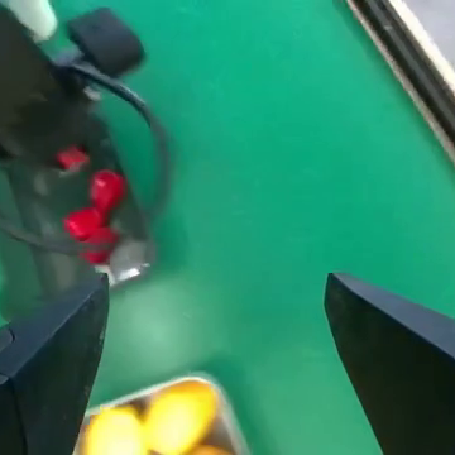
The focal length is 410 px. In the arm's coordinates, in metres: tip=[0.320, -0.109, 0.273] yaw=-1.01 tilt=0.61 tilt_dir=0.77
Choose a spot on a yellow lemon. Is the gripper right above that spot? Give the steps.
Yellow lemon: pixel (181, 412)
Where the gripper would land: (246, 316)
Gap right in the image: about -0.052 m
Gap up in the image: about -0.074 m
Image right, in the arm's axes = (cos(yaw), sin(yaw)) = (cos(-1.01), sin(-1.01)) = (0.532, -0.847)
Image up, in the arm's axes = (-sin(yaw), cos(yaw)) = (0.847, 0.532)
Move = gap right * image right + gap up * image up = -0.052 * (0.532, -0.847) + (-0.074) * (0.847, 0.532) = (-0.090, 0.005) m
Target = tip + move = (0.320, -0.109) + (-0.090, 0.005) = (0.230, -0.104) m
Length of the move = sqrt((-0.090)^2 + 0.005^2) = 0.090 m
Lined up (within 0.02 m)? 0.090 >= 0.02, so no
